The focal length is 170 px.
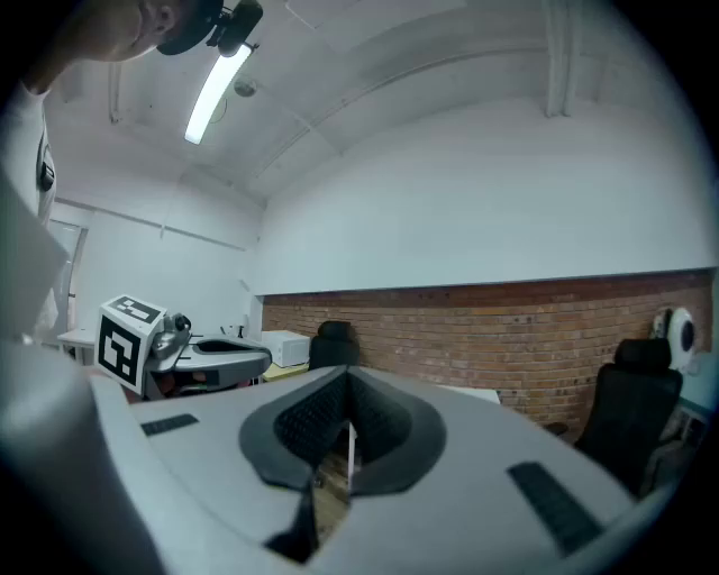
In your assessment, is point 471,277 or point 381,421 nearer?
point 381,421

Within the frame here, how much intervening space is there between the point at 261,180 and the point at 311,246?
148.9 centimetres

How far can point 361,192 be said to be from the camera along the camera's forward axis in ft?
4.552

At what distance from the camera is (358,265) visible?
4.284 ft

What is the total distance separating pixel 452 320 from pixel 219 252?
2.778m

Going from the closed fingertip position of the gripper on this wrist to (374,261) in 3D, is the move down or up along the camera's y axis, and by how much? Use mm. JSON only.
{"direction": "up", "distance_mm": 240}

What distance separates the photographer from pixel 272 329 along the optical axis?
213.0cm

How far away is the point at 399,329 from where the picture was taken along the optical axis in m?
1.198

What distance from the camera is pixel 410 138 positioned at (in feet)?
3.830

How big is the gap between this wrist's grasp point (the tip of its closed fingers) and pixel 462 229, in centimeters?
111.2

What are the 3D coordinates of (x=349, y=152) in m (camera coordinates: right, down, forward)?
(-0.074, -1.453, 1.556)

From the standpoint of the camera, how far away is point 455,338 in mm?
976

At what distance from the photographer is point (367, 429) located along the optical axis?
8.2cm

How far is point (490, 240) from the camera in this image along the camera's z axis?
2.680 ft

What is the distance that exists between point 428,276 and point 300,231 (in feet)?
4.755

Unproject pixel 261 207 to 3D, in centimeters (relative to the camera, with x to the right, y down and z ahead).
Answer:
(-159.1, -132.5, 246.8)

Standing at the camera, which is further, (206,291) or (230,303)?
(230,303)

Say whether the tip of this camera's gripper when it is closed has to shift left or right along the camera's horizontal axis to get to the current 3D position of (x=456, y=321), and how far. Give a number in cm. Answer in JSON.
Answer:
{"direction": "right", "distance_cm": 64.7}

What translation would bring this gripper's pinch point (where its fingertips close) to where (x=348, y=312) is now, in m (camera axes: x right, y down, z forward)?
(-0.063, 0.176, 1.364)

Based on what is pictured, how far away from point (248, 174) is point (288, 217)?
0.973 metres

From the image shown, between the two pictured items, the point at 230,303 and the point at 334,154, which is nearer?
the point at 334,154

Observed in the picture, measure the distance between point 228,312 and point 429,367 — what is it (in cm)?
249.6

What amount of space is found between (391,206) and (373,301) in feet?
2.479

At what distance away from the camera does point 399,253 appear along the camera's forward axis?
3.706 ft

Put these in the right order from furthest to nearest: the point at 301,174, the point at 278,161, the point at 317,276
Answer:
the point at 301,174
the point at 278,161
the point at 317,276

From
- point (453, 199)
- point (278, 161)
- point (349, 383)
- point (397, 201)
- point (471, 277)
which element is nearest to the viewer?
point (349, 383)

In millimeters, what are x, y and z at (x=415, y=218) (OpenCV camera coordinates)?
(401, -471, 1092)
